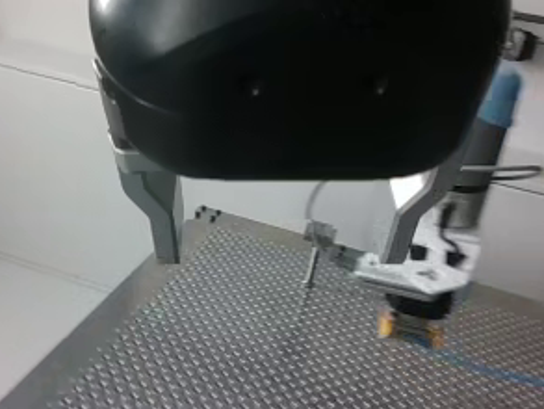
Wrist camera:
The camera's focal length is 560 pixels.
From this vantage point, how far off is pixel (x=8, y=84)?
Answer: 163.6cm
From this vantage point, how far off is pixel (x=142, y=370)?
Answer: 65.9cm
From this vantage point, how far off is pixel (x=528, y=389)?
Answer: 75.8cm
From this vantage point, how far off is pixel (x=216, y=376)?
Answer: 67.3cm
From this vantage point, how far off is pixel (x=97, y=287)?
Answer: 183.9cm
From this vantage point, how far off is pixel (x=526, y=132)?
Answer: 145.8cm
